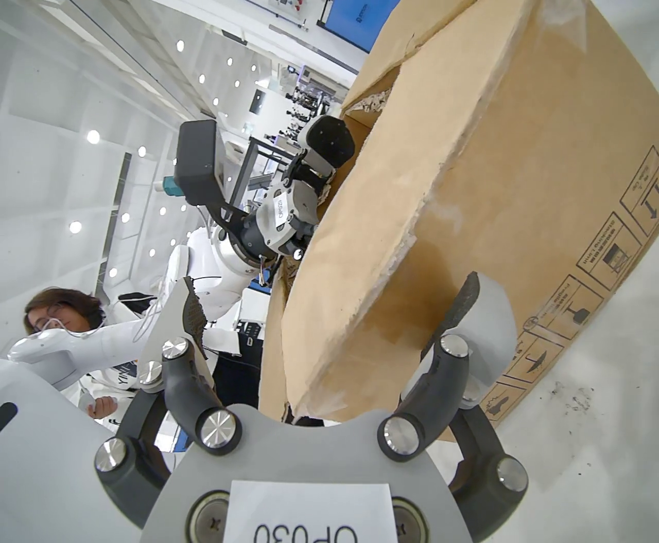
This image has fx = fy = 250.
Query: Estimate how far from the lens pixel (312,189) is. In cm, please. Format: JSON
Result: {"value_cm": 27.1}
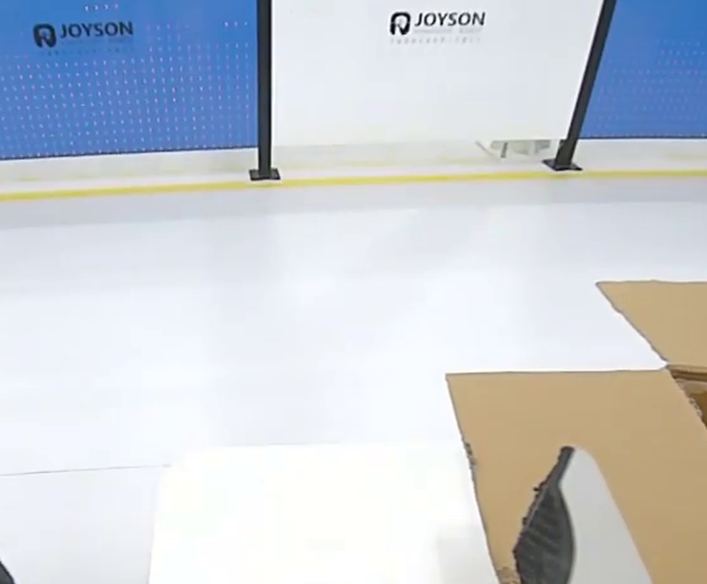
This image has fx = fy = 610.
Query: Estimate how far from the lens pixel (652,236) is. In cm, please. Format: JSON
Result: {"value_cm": 269.8}
